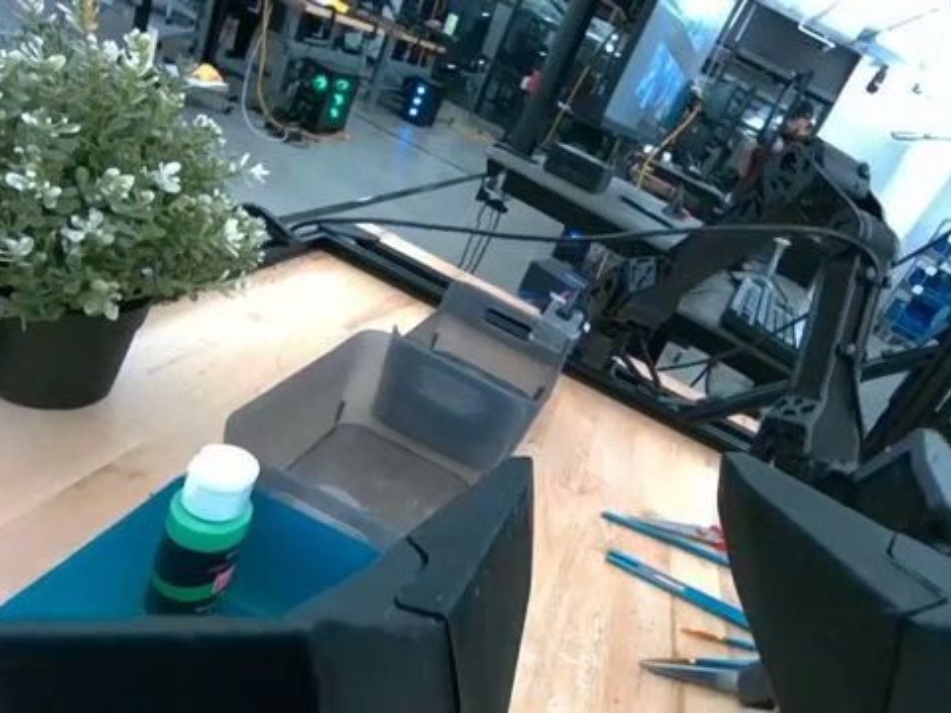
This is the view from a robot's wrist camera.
Which way, right or left, should a helper shove the teal white-capped bottle @ [209, 517], as seen by the camera, so the gap between it and the gripper grows? -> left
Assuming grippers parked at each side edge of the image and the closer one picks things up, will the right gripper pick up the teal tray @ [302, 555]? -> no
If the camera panned right, would the teal white-capped bottle @ [209, 517]'s distance from the centre of the view grow? -> yes
